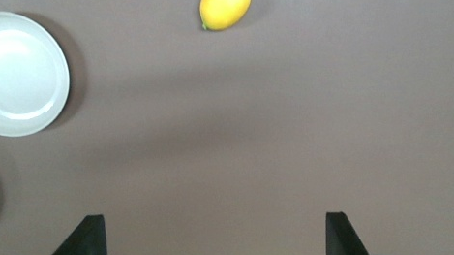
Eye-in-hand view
The lemon sits 40 centimeters from the gripper's fingertips.
